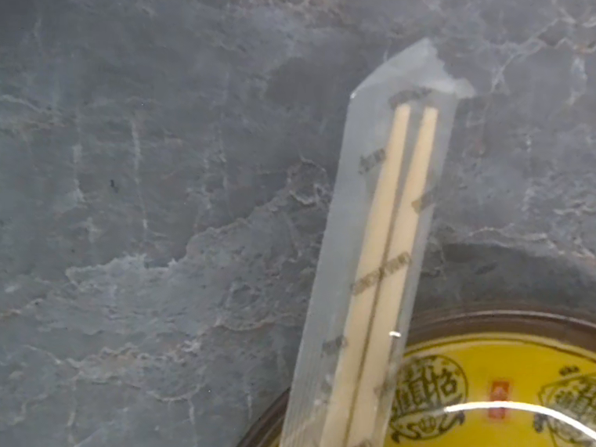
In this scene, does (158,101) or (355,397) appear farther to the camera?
(158,101)

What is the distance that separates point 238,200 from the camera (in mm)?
139

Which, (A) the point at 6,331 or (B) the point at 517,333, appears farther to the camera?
(A) the point at 6,331

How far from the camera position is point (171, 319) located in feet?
0.458

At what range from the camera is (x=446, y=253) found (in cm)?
13.2

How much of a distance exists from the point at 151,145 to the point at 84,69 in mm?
25

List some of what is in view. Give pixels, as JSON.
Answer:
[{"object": "clear packaging sleeve", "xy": [366, 295]}]

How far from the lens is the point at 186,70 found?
0.468ft

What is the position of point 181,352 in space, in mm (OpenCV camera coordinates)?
(-29, 31, 139)

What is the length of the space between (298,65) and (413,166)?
4.6cm

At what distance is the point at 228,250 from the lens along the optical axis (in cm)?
13.9

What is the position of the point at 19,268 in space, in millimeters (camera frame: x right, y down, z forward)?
(-69, 11, 145)

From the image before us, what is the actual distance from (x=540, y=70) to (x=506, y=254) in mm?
46

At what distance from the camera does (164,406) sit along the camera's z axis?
0.454 ft

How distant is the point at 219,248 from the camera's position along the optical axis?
0.139 m

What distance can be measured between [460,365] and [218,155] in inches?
3.09

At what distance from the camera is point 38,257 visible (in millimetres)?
145
